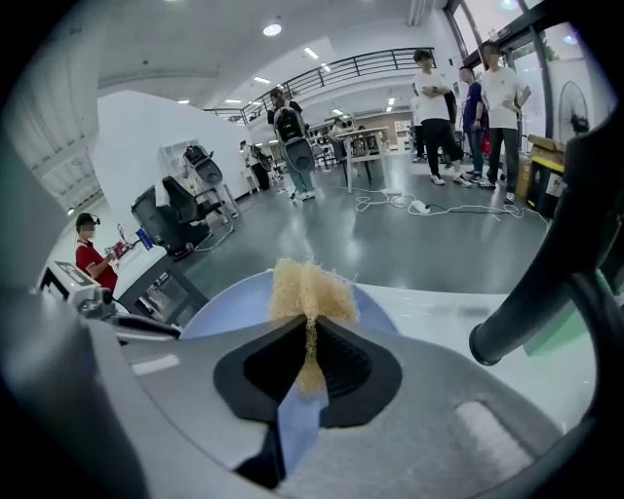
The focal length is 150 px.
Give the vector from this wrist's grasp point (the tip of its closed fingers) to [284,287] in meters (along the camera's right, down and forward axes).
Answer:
(-0.014, -0.020, 0.004)

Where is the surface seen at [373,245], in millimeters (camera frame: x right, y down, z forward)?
(423, 1, 956)

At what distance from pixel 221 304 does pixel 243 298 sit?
2.8 cm

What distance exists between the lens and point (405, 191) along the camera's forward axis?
4.753 feet

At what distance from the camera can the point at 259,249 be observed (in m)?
1.31

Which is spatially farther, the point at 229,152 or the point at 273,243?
the point at 229,152

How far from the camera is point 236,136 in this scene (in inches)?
142.76

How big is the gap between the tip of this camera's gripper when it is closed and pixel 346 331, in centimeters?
4.1

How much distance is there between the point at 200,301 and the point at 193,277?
0.63 m

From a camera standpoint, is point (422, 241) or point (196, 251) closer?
point (422, 241)

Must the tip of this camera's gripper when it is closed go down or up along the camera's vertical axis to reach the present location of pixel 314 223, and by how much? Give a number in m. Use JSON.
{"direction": "up", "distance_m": 0.261}

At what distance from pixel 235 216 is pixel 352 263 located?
89.60 inches

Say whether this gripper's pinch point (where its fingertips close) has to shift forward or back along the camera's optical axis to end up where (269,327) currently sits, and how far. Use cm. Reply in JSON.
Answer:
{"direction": "back", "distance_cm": 2.4}

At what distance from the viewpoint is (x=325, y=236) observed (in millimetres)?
1203

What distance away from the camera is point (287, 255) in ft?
3.72

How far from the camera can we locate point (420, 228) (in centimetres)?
92.8

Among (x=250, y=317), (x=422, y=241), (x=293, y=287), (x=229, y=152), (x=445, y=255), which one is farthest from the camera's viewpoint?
(x=229, y=152)

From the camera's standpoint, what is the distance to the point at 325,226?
1325mm

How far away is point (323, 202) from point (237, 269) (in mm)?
1249

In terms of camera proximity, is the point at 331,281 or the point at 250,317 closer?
the point at 331,281

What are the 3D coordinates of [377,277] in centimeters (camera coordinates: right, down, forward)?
(36.2, 17.7, 75.6)

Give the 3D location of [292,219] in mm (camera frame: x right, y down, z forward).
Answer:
(-209, -284, 1636)

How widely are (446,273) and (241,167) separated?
4.86m

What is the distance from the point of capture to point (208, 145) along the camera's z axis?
9.189ft

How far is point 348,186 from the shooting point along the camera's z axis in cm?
175.3

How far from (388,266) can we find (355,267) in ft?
0.64

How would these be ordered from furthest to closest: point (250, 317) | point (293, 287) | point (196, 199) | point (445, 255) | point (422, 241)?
point (196, 199), point (422, 241), point (445, 255), point (250, 317), point (293, 287)
